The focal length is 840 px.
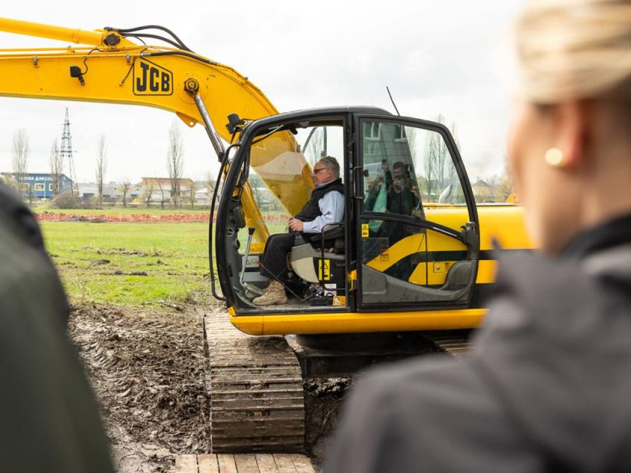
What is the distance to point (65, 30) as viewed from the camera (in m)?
8.24

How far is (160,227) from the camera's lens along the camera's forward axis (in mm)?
33260

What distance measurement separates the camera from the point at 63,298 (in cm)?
137

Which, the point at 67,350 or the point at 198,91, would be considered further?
the point at 198,91

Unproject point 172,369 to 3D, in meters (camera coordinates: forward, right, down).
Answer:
(9.49, -1.61, 1.50)

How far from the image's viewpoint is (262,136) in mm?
7199

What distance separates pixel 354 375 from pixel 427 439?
7266mm

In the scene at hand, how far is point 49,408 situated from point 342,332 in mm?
6525

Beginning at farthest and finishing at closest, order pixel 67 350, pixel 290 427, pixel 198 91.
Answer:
1. pixel 198 91
2. pixel 290 427
3. pixel 67 350

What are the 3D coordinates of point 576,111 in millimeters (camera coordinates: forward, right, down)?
(939, 292, -140)

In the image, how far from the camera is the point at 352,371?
312 inches

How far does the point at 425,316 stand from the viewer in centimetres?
738

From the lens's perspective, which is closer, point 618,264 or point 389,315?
point 618,264

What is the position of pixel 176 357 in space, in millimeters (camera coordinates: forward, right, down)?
(10043, -1659, 1444)

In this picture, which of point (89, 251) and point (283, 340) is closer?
point (283, 340)

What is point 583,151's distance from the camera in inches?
37.6

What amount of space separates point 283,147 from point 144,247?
19608 millimetres

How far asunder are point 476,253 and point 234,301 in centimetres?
216

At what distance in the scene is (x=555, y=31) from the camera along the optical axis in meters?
0.92

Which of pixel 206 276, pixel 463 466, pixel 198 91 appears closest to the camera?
pixel 463 466

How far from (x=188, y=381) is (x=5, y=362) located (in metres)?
8.41

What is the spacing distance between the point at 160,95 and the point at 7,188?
695 cm

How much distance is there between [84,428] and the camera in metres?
1.00
